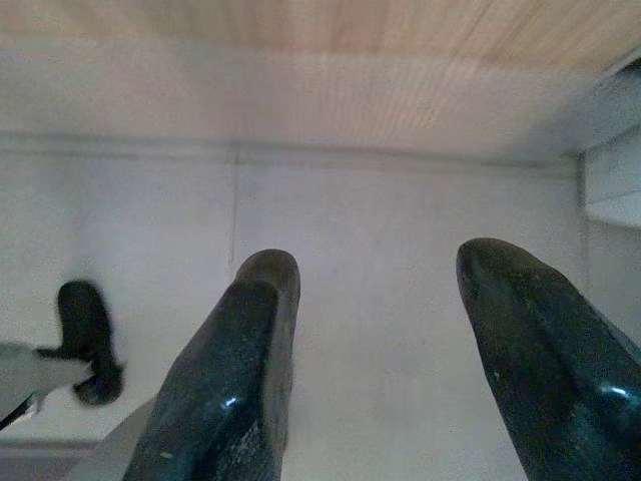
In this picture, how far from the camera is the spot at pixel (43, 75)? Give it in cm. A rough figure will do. 45 centimetres.
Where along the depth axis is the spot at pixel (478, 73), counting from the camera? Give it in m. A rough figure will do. 0.40 metres.
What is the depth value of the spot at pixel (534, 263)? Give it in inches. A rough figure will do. 3 inches.
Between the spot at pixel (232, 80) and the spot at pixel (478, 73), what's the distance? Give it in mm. 258 millimetres.
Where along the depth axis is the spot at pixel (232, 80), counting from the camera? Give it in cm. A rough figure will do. 44 centimetres.
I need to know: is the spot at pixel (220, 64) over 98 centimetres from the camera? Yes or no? No.
